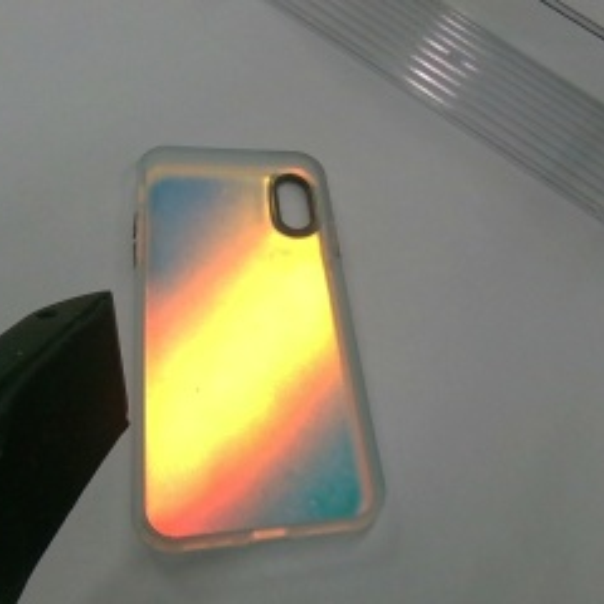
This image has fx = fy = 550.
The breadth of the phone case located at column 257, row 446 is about 2.9 inches.
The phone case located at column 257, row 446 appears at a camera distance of 6.8 inches.
